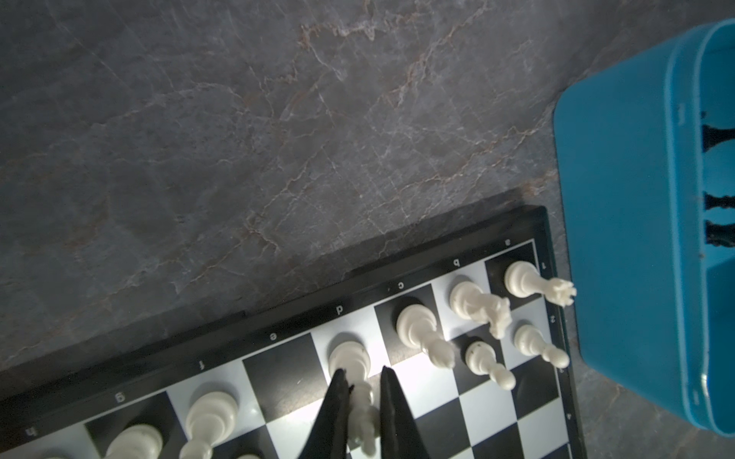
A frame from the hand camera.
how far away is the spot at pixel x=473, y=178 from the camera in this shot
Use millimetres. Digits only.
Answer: 148
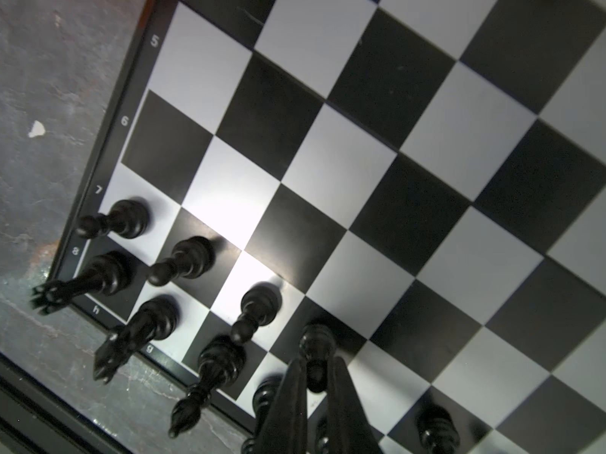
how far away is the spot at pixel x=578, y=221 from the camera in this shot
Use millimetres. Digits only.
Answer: 83
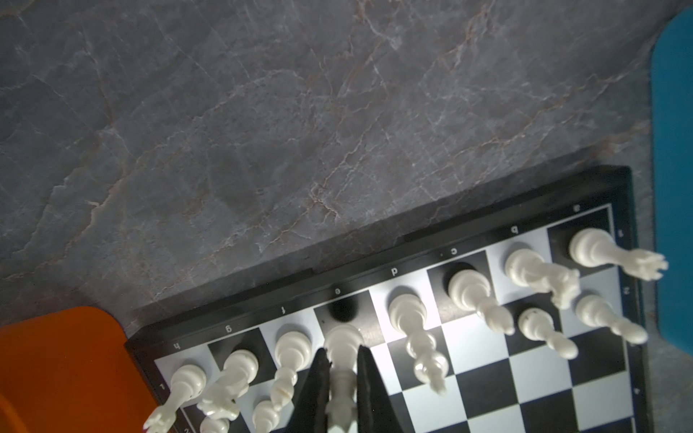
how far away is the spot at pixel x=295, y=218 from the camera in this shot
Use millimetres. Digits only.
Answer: 137
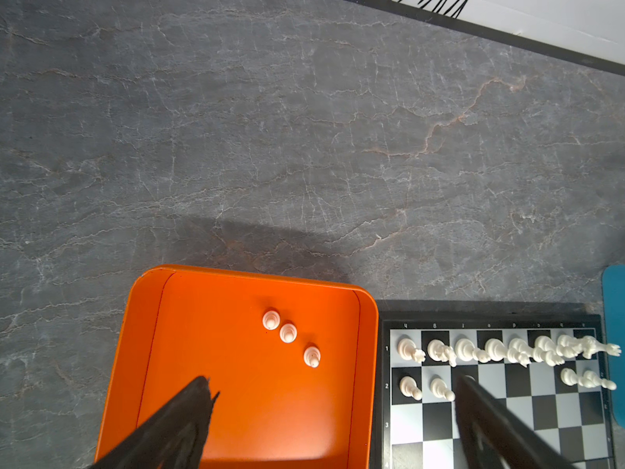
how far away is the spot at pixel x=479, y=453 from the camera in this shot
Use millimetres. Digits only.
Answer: 75
